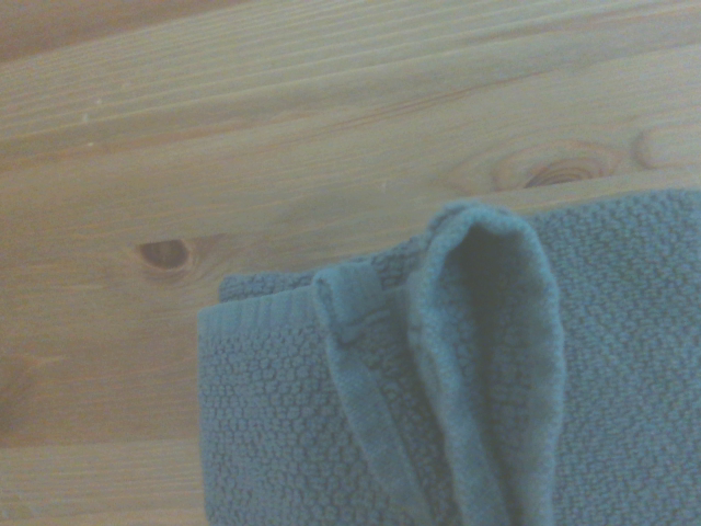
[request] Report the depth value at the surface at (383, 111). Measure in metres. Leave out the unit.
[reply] 0.295
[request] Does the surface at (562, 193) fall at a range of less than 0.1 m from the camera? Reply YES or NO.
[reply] NO
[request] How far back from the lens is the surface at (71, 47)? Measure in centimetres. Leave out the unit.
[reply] 34.1
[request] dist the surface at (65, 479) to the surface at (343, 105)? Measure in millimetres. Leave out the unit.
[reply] 225
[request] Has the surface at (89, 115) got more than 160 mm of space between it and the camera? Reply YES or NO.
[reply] YES
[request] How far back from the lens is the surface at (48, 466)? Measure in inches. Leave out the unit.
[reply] 13.0
